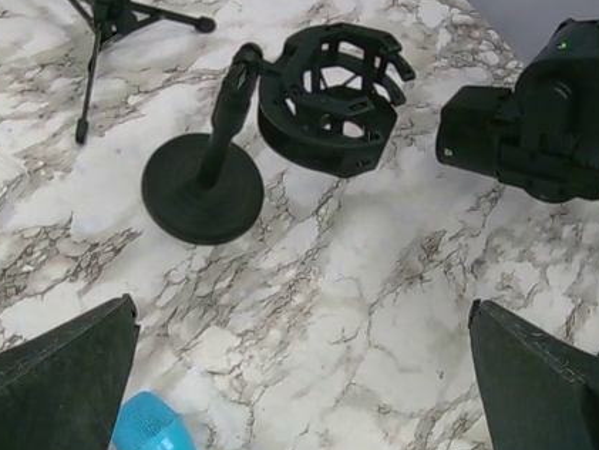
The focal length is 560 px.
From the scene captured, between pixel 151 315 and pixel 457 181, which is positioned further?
pixel 457 181

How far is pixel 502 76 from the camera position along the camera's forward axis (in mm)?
721

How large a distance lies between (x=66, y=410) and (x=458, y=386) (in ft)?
1.52

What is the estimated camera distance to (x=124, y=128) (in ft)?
1.72

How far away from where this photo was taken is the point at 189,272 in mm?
485

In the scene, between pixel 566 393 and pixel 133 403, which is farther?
pixel 133 403

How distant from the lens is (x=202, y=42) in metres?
0.59

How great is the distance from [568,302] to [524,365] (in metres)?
0.55

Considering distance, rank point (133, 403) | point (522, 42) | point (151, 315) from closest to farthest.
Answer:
point (133, 403)
point (151, 315)
point (522, 42)

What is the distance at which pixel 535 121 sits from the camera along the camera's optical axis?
0.40 meters

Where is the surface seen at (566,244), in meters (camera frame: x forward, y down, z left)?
(0.632, 0.022, -0.311)

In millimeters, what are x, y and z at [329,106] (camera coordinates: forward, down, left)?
(325, -69, -18)

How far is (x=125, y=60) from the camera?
55.6 centimetres

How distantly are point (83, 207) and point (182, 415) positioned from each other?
194mm

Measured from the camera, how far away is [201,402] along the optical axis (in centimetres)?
44.2

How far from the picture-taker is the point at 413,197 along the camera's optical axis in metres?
0.59

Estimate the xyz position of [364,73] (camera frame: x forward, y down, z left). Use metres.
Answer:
(0.375, -0.101, -0.044)

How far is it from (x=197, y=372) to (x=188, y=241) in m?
0.11

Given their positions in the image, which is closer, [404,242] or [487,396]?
[487,396]

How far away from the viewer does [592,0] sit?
2.241 ft

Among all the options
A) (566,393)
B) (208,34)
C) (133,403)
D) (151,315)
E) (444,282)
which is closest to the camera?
(566,393)

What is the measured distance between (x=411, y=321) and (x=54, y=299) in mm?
314

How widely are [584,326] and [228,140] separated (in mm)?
434
